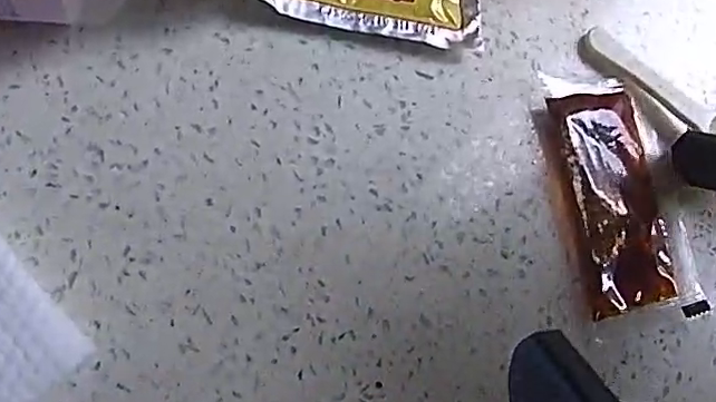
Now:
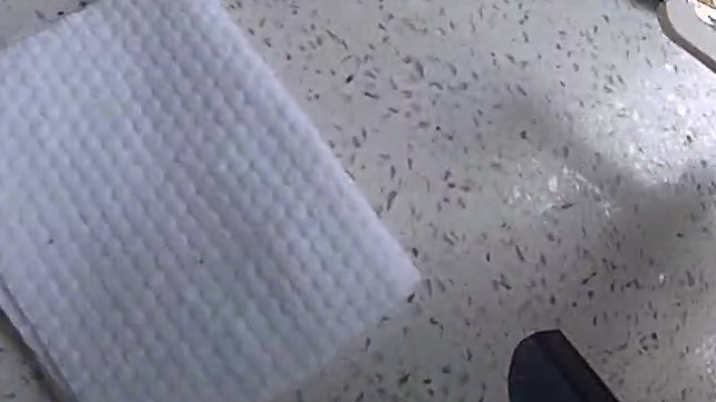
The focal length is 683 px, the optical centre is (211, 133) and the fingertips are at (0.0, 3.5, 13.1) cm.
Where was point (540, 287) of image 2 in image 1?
[233, 348]
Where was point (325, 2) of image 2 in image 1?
[14, 104]
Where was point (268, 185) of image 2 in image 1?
out of view
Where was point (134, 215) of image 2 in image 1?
out of view
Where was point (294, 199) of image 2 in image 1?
out of view
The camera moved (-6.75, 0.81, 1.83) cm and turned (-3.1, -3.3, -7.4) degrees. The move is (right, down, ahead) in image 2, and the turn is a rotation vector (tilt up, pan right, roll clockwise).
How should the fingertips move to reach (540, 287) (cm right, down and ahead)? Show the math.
Match in image 1: (233, 348)
Lens distortion: too large to triangulate
Depth ≈ 14.1 cm
Right of the camera ≈ 7.5 cm
Down from the camera ≈ 3.5 cm
Offset = (right, down, depth) - fingertips = (7.5, 3.5, 14.1) - (0.0, 3.5, 13.1) = (7.5, 0.0, 1.0) cm
Would the fingertips close on that exact spot? no
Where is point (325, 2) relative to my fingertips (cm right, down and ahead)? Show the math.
Match in image 1: (14, 104)
Lens distortion: small
With the camera's turn undone = (14, 104) rotated by (3.1, 3.3, 7.4) degrees = (63, 45)
Parallax in x = 63 - 325 = -262 px
Pixels from centre = 63 - 211 = -148 px
Depth = (focal length * move right - pixels from centre * move ahead) / parallax = (683 * (-6.75) - (-148) * 1.83) / (-262) = (-4610.25 - (-270.84)) / (-262) = -4339.41 / (-262) = 16.6 cm
Right of the camera = (x - centre x) * depth / focal length = (325 - 211) * 16.6 / 683 = 2.8 cm
Down from the camera = (y - centre y) * depth / focal length = (2 - 133) * 16.6 / 683 = -3.2 cm
Offset = (right, down, depth) - fingertips = (2.8, -3.2, 16.6) - (0.0, 3.5, 13.1) = (2.8, -6.7, 3.5) cm
Would the fingertips close on that exact spot? no
